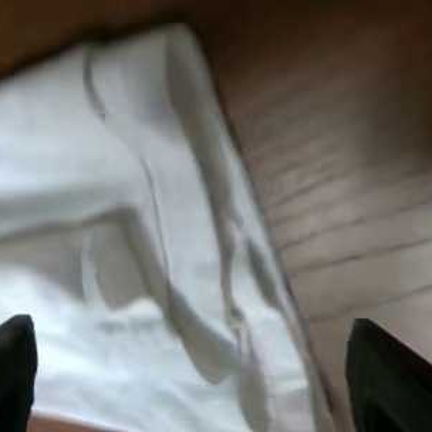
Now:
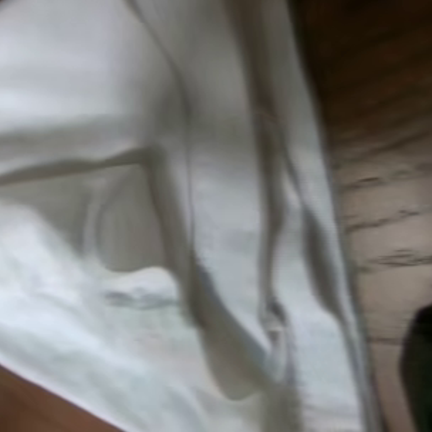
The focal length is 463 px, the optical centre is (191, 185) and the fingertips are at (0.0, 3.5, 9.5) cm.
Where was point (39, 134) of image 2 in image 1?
[13, 203]
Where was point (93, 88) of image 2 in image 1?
[65, 167]
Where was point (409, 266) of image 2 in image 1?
[322, 269]
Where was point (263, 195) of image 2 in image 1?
[216, 236]
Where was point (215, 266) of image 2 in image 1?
[186, 290]
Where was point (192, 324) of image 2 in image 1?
[176, 336]
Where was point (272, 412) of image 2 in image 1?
[244, 387]
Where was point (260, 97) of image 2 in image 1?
[206, 170]
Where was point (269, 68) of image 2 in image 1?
[209, 150]
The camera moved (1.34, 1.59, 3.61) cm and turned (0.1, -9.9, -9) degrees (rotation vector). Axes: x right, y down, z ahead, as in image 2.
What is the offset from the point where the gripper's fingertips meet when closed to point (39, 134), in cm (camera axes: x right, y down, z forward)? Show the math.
In image 1: (13, 203)
Lens distortion: small
With the camera's turn undone = (13, 203) rotated by (-0.1, 9.9, 9) degrees = (99, 182)
Shift in x = 99 − 39 = 60 px
Pixels from centre = 99 − 191 = -92 px
Depth = (focal length × move right − pixels from centre × move ahead) ÷ shift = (463 × 1.34 − (-92) × 3.61) ÷ 60 = (620.42 − (-332.12)) ÷ 60 = 952.54 ÷ 60 = 15.9 cm
Right of the camera = (x − centre x) × depth ÷ focal length = (39 − 191) × 15.9 ÷ 463 = -5.2 cm
Down from the camera = (y − centre y) × depth ÷ focal length = (134 − 185) × 15.9 ÷ 463 = -1.8 cm
From the fingertips = (right, down, depth) − fingertips = (-5.2, -1.8, 15.9) − (0.0, 3.5, 9.5) = (-5.2, -5.3, 6.4) cm
Between the fingers? no
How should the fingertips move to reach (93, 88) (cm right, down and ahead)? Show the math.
In image 1: (65, 167)
Lens distortion: small
With the camera's turn undone = (65, 167) rotated by (-0.1, 9.9, 9) degrees = (152, 156)
Shift in y = 156 − 88 = 68 px
Pixels from centre = 156 − 185 = -29 px
Depth = (focal length × move down − pixels from centre × move ahead) ÷ shift = (463 × 1.59 − (-29) × 3.61) ÷ 68 = (736.17 − (-104.69)) ÷ 68 = 840.86 ÷ 68 = 12.4 cm
Right of the camera = (x − centre x) × depth ÷ focal length = (93 − 191) × 12.4 ÷ 463 = -2.6 cm
Down from the camera = (y − centre y) × depth ÷ focal length = (88 − 185) × 12.4 ÷ 463 = -2.6 cm
From the fingertips = (right, down, depth) − fingertips = (-2.6, -2.6, 12.4) − (0.0, 3.5, 9.5) = (-2.6, -6.1, 2.9) cm
Between the fingers? no
